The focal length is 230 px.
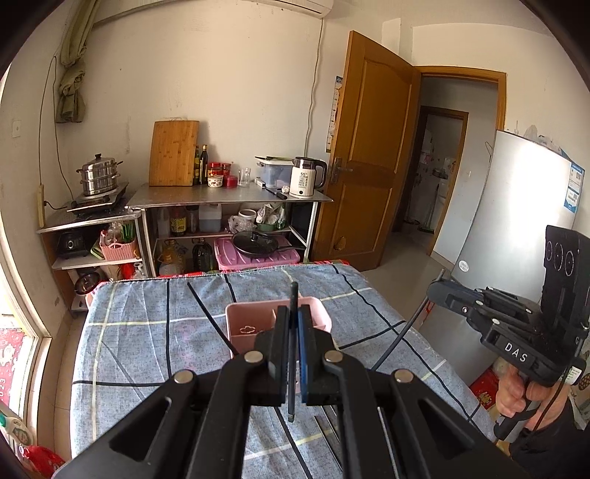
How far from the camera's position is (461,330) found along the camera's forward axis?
85.5 centimetres

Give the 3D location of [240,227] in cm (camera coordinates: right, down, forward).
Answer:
(-35.5, -17.6, 154.1)

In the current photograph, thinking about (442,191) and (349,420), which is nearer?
(349,420)

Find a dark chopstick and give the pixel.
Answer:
[293,342]

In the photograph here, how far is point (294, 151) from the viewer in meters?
1.61

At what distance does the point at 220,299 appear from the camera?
1.687ft

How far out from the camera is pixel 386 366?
1.310 ft

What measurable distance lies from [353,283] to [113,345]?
646 millimetres

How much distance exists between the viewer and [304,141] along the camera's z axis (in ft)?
5.25

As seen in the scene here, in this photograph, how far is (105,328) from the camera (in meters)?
0.35

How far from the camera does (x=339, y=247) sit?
180.7 centimetres

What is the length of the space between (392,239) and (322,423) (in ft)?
10.00

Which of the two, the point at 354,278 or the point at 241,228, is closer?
the point at 354,278

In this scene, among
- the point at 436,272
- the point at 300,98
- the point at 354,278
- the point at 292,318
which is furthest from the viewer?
the point at 436,272

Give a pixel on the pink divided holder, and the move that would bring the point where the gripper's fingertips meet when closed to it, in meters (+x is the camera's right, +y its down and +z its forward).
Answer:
[257, 319], offset (-0.053, 0.070, 0.216)

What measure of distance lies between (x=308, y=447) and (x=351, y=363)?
0.31 meters

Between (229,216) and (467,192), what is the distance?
8.768 feet

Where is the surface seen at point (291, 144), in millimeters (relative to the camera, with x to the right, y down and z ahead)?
(-3, -817, 1571)

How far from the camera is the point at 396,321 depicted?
51.7 centimetres
